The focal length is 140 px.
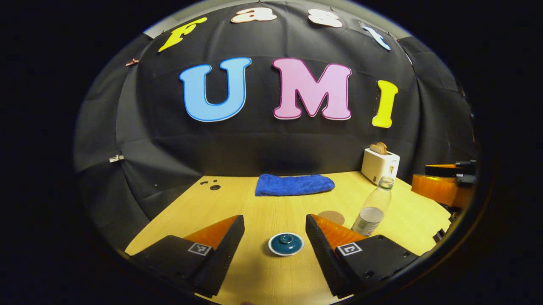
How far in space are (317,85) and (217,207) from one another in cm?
70.6

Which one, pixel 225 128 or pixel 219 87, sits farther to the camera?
pixel 225 128

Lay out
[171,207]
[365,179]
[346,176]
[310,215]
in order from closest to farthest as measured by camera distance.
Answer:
[310,215]
[171,207]
[365,179]
[346,176]

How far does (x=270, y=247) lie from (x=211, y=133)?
565 millimetres

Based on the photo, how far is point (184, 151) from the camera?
0.614m

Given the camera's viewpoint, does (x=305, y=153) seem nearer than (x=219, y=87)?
No

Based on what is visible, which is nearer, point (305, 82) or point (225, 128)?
point (305, 82)

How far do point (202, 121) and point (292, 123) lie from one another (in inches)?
16.00

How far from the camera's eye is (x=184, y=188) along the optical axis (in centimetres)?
69.3

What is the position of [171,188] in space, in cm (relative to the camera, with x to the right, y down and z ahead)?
(-62.2, 24.1, 64.1)

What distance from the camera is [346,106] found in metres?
0.529

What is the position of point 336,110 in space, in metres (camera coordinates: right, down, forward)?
(0.300, -0.227, 0.538)

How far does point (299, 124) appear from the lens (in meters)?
0.577

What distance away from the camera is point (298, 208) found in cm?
44.3

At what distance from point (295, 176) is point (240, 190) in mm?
297

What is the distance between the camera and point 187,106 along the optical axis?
1.620 feet

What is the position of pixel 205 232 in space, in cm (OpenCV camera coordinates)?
(-6.1, 8.3, 9.4)

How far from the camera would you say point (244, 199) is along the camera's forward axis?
20.37 inches

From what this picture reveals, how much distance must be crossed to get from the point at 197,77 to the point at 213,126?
0.947ft

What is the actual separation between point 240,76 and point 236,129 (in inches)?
10.79

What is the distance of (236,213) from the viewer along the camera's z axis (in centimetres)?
42.2

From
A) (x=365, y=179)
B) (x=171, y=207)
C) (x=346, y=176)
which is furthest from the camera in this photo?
(x=346, y=176)

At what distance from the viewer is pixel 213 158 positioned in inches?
25.51
